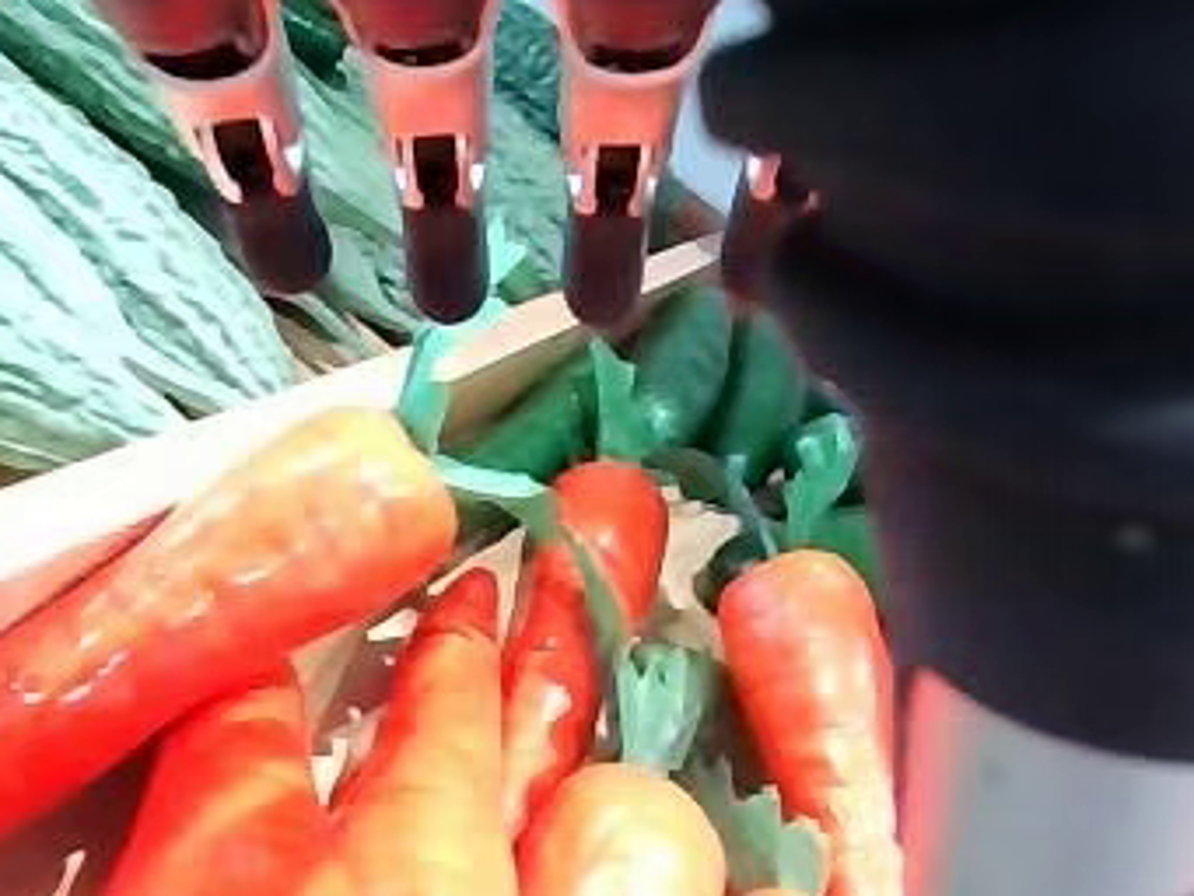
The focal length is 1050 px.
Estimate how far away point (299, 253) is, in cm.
17.0
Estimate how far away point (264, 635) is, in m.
0.202
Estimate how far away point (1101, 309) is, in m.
0.055
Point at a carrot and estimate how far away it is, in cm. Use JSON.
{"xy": [330, 523], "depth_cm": 20.5}
